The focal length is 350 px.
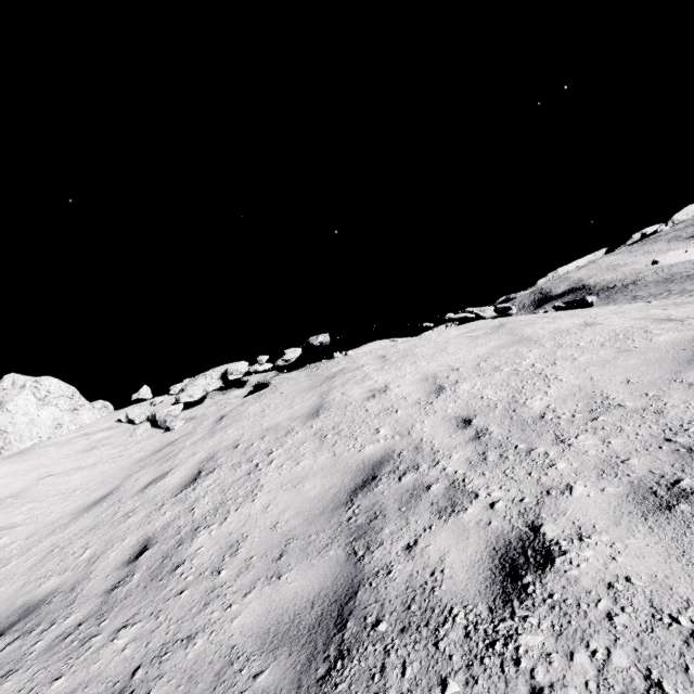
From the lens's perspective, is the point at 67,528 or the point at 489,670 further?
the point at 67,528

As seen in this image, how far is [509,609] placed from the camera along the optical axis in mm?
1738

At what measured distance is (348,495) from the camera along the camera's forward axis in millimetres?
3631

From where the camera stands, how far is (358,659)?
5.88 ft

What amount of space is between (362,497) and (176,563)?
206 cm

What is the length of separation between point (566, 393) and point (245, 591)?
3.89 metres

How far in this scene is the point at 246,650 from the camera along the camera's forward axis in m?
2.15

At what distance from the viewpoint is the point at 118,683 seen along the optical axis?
230cm

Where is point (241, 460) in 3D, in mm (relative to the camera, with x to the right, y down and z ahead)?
(-1656, 1774, 5434)

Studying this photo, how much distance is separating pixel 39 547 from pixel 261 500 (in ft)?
12.9

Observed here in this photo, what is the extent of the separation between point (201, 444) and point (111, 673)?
4699mm

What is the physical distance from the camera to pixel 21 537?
5766mm

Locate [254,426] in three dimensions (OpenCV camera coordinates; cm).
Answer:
(-179, 154, 669)

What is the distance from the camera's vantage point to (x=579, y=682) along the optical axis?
1340 millimetres

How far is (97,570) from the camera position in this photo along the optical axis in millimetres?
3992

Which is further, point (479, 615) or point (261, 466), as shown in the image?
point (261, 466)

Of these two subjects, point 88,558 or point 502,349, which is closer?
point 88,558

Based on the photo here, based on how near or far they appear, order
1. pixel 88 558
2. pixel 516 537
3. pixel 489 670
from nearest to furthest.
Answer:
pixel 489 670
pixel 516 537
pixel 88 558

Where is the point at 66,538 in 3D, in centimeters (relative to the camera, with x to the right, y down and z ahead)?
(-413, 282, 512)

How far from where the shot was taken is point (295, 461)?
4.75 m

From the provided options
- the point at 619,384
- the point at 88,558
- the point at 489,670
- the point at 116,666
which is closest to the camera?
the point at 489,670

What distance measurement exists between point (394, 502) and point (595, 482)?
5.20ft

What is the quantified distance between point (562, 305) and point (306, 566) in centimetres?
986
